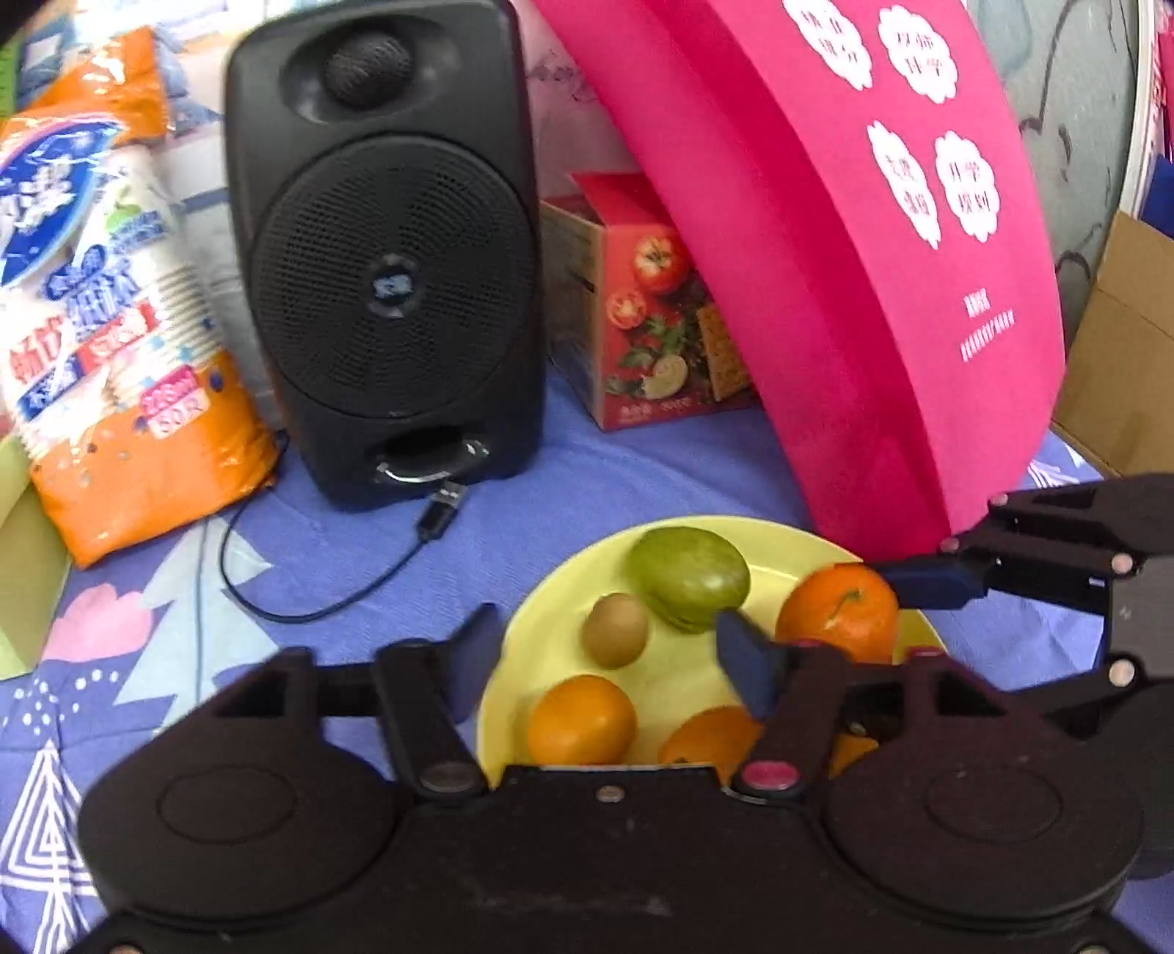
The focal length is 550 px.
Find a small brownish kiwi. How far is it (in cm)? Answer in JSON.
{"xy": [613, 634], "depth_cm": 18.6}
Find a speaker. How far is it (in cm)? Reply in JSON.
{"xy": [381, 150], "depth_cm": 15.8}
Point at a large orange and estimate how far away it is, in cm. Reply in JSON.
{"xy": [585, 720], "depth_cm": 15.3}
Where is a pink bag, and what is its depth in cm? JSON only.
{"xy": [837, 166], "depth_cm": 17.5}
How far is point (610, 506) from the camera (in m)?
0.26
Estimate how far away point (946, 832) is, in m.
0.04
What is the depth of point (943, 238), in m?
0.23
